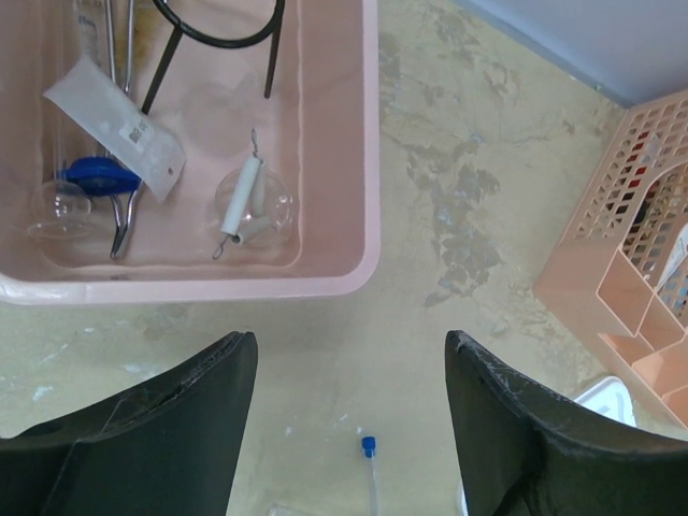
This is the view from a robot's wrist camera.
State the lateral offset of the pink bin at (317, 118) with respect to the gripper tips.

Probably 0.036 m left.

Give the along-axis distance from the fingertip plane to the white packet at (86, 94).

The white packet at (86, 94) is 0.203 m ahead.

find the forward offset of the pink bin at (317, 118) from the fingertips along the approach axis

The pink bin at (317, 118): 0.246 m.

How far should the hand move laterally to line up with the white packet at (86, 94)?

Probably 0.181 m left.

